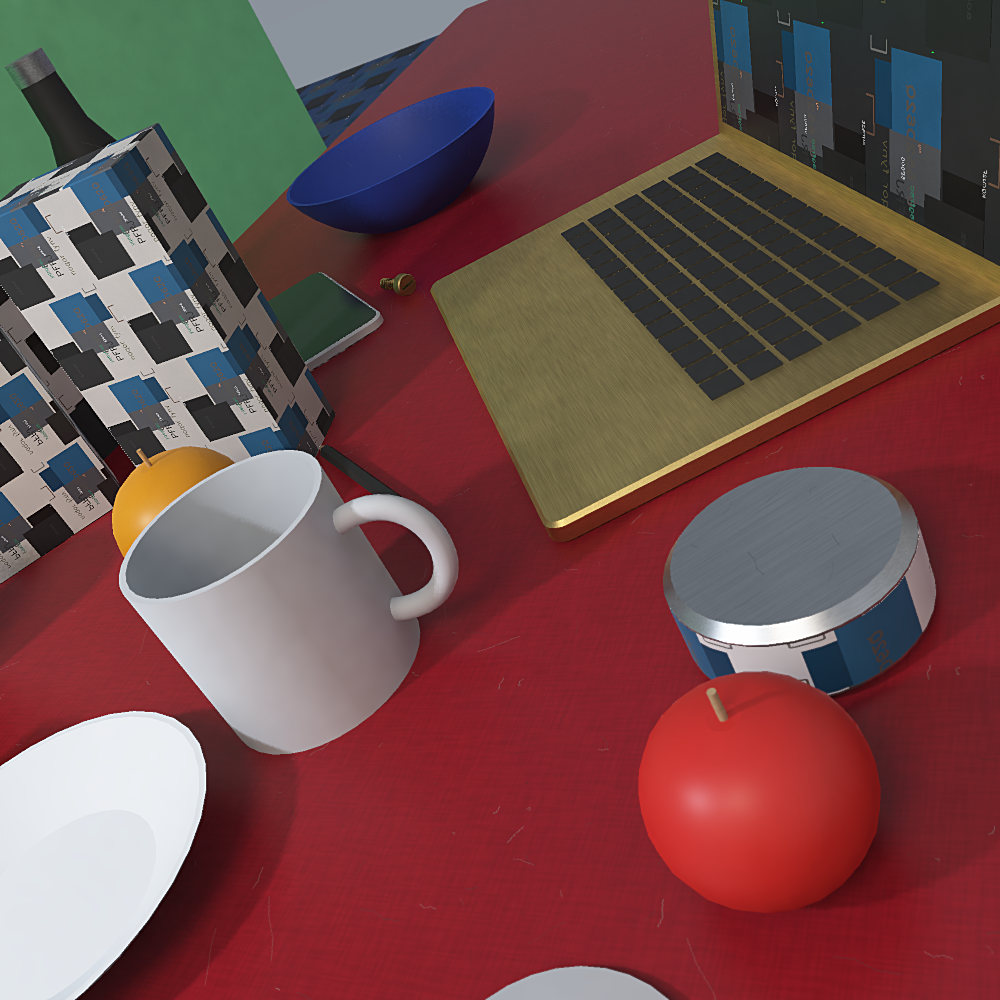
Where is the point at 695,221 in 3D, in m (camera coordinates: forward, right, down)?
(0.659, 0.112, -0.159)

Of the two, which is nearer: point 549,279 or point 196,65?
point 549,279

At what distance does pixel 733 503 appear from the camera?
0.406m

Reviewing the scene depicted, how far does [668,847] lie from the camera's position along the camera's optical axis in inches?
11.81

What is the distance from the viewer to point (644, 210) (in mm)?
703

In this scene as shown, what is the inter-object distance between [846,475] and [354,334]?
0.441 metres

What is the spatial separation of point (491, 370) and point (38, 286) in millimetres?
239

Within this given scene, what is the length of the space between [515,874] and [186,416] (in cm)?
36.3

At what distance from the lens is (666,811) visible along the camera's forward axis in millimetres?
297

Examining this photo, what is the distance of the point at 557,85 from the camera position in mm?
1049

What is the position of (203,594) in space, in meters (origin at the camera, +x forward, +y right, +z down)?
(0.412, -0.106, 0.034)

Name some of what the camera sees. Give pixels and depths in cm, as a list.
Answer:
- box (155,307): 59.3 cm
- phone (323,318): 80.8 cm

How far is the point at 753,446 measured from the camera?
0.485 m

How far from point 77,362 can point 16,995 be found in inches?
13.12

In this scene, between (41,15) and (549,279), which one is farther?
(41,15)

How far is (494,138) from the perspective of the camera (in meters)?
1.003

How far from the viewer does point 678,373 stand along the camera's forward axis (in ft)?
1.764

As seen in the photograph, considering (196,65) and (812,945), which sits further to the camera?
(196,65)
